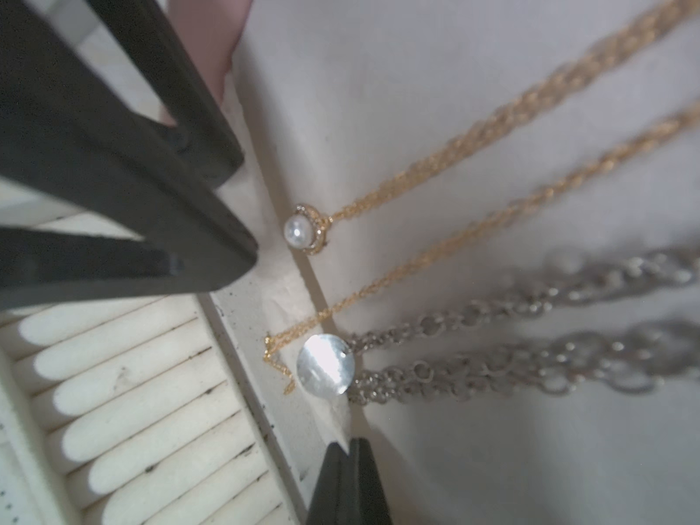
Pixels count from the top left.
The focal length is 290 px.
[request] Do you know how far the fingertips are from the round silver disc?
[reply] Looks like 3 centimeters.
